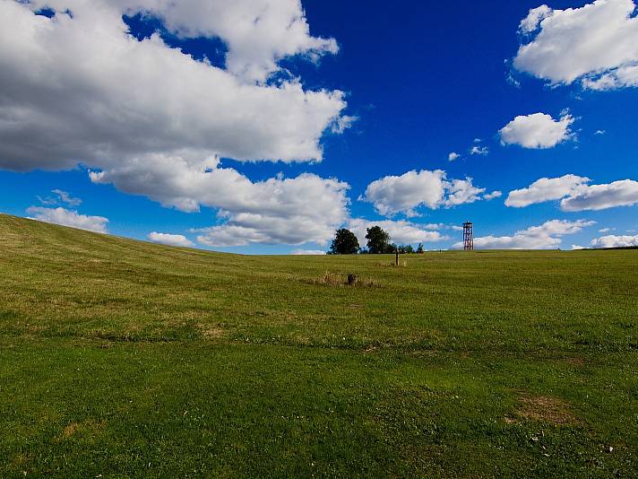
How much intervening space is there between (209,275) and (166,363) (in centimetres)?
2718

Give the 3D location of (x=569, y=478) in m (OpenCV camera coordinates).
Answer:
(6.01, 5.74, 8.99)

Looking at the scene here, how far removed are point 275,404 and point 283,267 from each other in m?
46.3

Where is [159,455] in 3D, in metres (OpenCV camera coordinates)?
(-4.09, 5.55, 9.54)

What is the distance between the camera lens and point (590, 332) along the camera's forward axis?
20692 mm

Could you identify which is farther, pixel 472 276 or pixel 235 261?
pixel 235 261

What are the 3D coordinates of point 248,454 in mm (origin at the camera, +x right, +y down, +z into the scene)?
(-1834, 5587, 9669)

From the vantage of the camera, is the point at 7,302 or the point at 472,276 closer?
the point at 7,302

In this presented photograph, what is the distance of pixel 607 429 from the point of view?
10.9 m

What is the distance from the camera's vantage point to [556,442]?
1033 centimetres

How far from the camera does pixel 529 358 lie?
679 inches

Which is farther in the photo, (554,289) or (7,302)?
(554,289)

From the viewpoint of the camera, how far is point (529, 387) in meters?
13.9

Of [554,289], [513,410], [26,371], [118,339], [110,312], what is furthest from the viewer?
[554,289]

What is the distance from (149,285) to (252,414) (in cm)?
2593

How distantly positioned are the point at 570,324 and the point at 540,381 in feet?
33.6

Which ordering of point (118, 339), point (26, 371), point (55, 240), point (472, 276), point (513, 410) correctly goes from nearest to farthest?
point (513, 410) → point (26, 371) → point (118, 339) → point (472, 276) → point (55, 240)

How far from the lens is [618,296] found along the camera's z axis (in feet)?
102

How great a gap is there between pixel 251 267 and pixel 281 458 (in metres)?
47.8

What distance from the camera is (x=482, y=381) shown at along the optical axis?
47.3 ft

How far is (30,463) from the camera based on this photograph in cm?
908

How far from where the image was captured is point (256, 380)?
557 inches

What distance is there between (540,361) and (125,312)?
77.7ft
